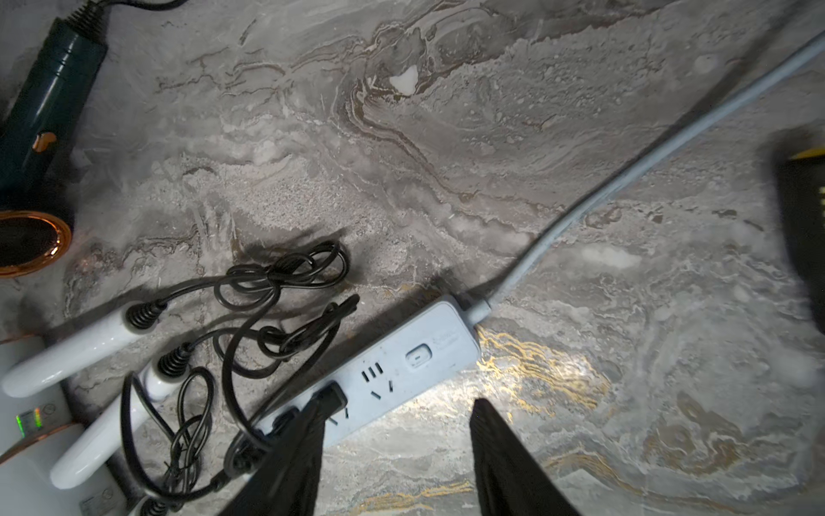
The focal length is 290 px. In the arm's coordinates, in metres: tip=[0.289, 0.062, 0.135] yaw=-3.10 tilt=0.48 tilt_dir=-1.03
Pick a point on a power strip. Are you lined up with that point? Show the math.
Power strip: at (431, 346)
Where the gripper would land: (437, 327)
Offset right in the image ~ -0.005 m
Offset up in the image ~ -0.013 m
Image right, in the arm's axes = (cos(yaw), sin(yaw)) = (cos(-3.10), sin(-3.10)) = (-0.999, -0.042)
Image up, in the arm's axes = (-sin(yaw), cos(yaw)) = (0.042, -0.999)
Move = offset right * image right + offset up * image up = -0.005 * (-0.999, -0.042) + (-0.013) * (0.042, -0.999) = (0.004, 0.013) m
Target = tip + move = (0.289, 0.062) + (0.004, 0.013) = (0.293, 0.075) m
Length of the move = sqrt(0.004**2 + 0.013**2) = 0.014 m
Lined up (within 0.02 m)? 0.014 < 0.02, so yes
